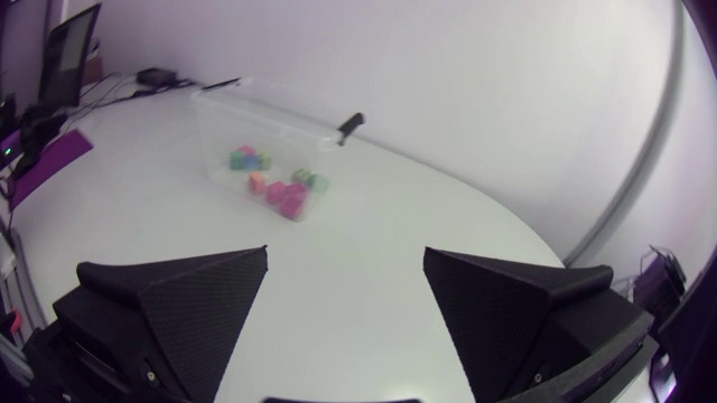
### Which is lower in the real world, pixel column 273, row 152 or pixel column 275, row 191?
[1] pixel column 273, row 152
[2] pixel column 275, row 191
2

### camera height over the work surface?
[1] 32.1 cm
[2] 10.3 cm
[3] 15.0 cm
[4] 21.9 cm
1

